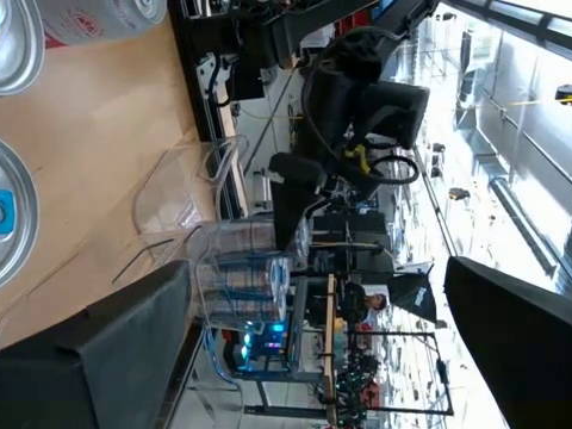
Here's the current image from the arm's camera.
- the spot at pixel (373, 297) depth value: 347.4 centimetres
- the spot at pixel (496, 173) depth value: 382.9 centimetres
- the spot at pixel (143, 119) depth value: 45.8 centimetres
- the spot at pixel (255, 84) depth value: 64.9 centimetres
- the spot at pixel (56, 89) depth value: 32.1 centimetres
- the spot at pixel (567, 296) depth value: 272.7 centimetres
